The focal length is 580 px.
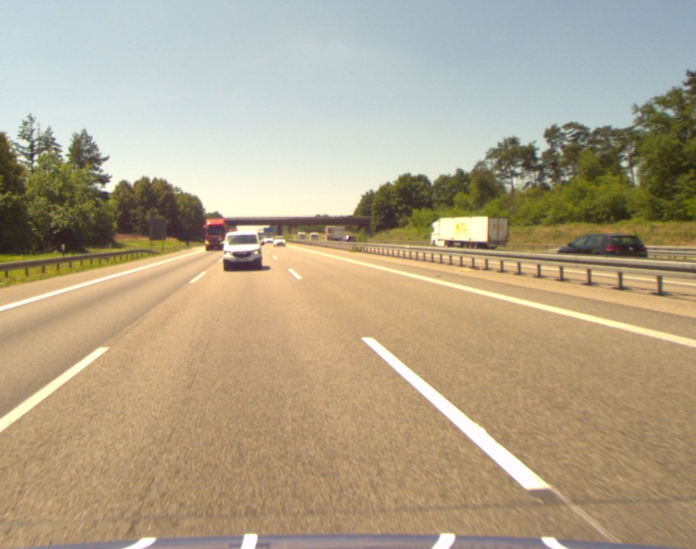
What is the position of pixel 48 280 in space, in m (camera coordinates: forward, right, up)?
(22.33, -12.51, -0.28)

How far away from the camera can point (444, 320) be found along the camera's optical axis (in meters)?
10.8

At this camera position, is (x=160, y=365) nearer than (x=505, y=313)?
Yes

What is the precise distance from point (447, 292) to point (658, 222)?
186 feet

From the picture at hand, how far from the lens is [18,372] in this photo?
22.7 feet

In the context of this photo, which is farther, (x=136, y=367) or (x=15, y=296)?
(x=15, y=296)

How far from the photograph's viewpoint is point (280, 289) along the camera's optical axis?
1686 cm

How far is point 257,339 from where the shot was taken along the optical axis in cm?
919

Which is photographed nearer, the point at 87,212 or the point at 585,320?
the point at 585,320

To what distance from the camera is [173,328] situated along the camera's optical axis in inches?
412

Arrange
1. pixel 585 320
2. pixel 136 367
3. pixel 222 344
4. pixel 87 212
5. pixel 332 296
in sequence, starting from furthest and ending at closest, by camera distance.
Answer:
1. pixel 87 212
2. pixel 332 296
3. pixel 585 320
4. pixel 222 344
5. pixel 136 367

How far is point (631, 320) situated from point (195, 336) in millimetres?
7167

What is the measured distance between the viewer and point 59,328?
1047 centimetres

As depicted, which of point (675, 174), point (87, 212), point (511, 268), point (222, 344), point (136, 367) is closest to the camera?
point (136, 367)

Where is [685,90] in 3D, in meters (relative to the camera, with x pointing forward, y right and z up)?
(75.51, 38.61, 21.94)

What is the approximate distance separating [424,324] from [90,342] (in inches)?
224

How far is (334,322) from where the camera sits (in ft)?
34.8

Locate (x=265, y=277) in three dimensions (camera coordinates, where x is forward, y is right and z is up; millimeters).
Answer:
(21666, -3283, -117)

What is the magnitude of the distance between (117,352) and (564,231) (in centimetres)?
7364

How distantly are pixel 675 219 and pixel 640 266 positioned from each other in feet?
183

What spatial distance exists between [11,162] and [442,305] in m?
41.1

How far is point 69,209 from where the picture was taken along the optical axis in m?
43.7

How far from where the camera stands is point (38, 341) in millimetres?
9087
